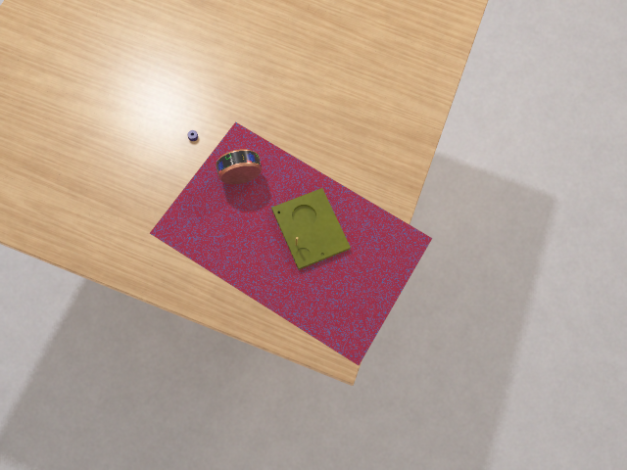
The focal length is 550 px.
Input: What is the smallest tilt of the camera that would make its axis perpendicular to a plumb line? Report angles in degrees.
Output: 71
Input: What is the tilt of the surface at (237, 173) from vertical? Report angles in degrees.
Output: 0
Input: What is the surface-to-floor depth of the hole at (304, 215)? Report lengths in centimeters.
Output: 0.7
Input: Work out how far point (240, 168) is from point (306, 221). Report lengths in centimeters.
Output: 16.3
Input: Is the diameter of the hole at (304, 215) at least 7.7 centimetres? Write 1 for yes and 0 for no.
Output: 0
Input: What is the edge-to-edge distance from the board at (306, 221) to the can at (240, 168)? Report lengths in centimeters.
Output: 6.7
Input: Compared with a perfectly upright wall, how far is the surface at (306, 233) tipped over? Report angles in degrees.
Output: 90
